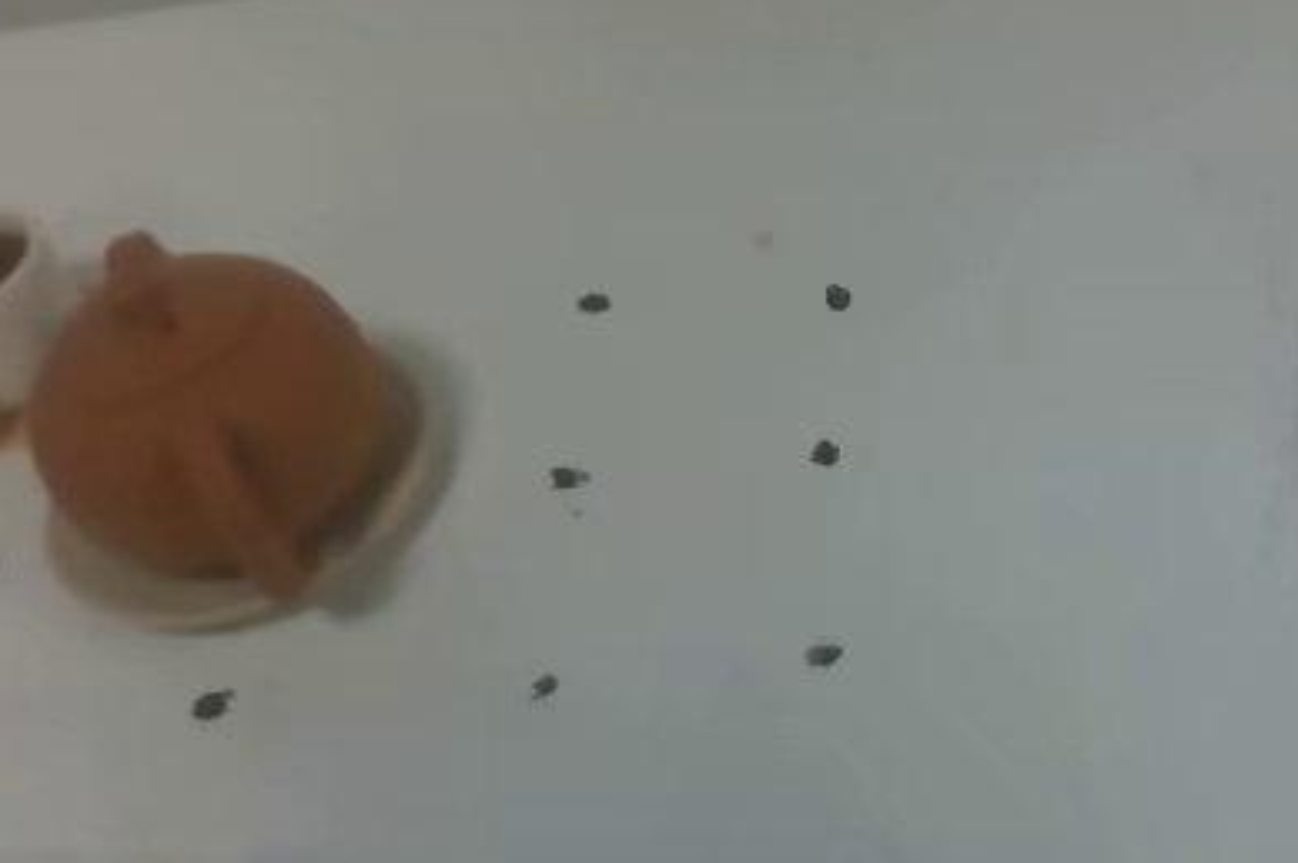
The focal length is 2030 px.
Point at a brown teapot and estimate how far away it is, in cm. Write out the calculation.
Position in the image: (212, 399)
Edges: (140, 564), (286, 271)
Span in the image = √((286 - 140)² + (564 - 271)²) = 327 px
Actual span ≈ 8.4 cm
Distance = focal length × actual span / span in the image = 2030 × 8.4 / 327 = 52.1 cm
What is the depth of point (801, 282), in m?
0.581
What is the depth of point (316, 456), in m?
0.518
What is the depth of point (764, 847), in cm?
46.0
